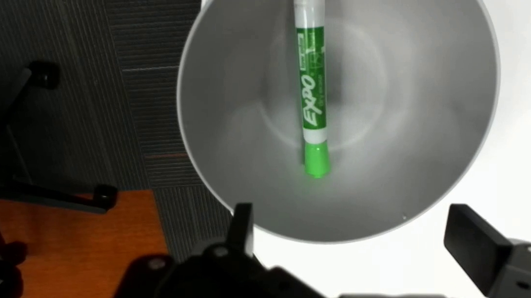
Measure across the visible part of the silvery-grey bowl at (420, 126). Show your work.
True span ~ 17.4 cm
Edge pixels: (178, 121), (491, 121)
Apparent span = 491 - 178 = 313 px
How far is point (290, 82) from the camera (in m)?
0.248
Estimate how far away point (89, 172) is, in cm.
110.9
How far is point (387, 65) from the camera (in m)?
0.242
